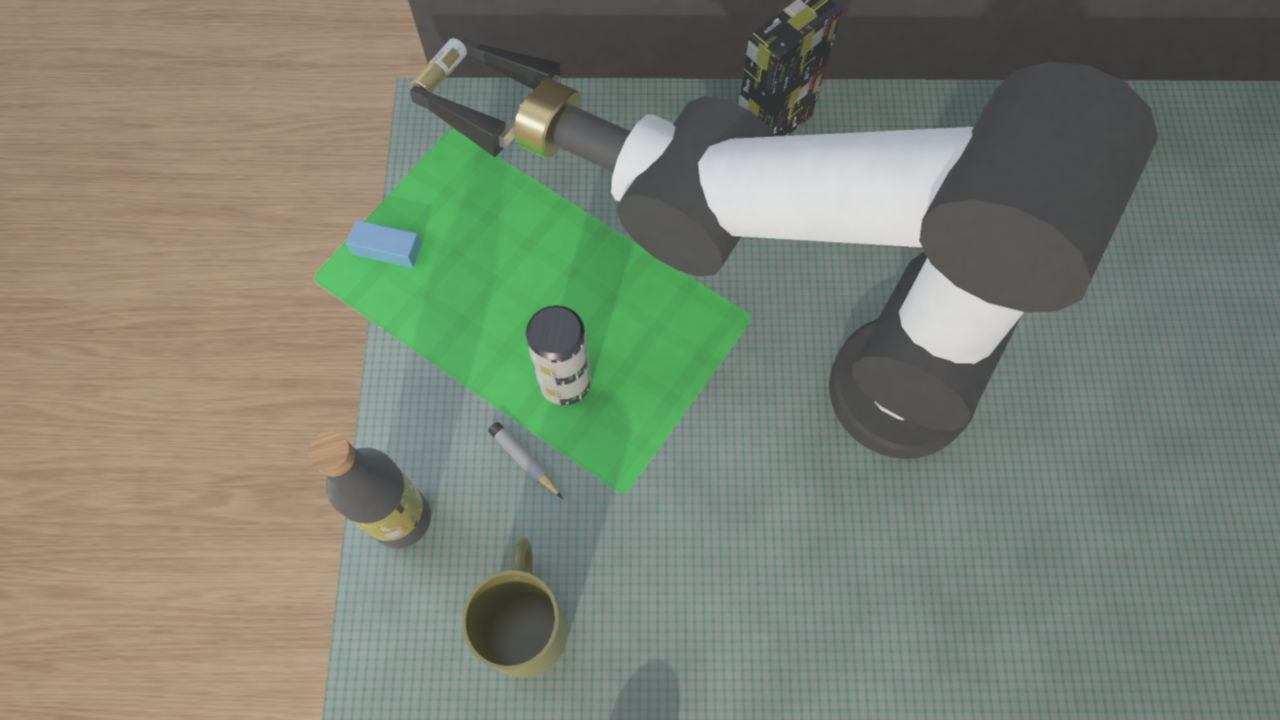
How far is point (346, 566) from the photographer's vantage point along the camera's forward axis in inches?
35.68

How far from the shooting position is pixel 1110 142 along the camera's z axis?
1.891 feet

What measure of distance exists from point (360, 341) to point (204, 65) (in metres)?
0.710

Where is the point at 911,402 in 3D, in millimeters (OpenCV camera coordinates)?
(238, 37, 838)

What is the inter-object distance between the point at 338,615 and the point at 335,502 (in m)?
0.170

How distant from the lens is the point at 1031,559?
911 mm

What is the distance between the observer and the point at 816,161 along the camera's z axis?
2.335ft

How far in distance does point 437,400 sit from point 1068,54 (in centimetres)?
97.3

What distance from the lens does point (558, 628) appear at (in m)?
0.787

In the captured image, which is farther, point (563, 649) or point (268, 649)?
point (268, 649)

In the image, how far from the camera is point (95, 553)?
156.5 centimetres

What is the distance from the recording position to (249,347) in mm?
1699

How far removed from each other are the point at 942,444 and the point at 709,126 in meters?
0.377

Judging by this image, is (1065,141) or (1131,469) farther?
(1131,469)

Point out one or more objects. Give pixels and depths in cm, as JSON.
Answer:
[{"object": "box", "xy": [789, 64], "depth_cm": 94.0}]

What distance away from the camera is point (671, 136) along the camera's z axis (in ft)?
2.749

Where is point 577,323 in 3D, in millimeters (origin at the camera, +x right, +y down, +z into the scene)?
(-56, -33, 853)

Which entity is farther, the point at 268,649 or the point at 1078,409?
the point at 268,649
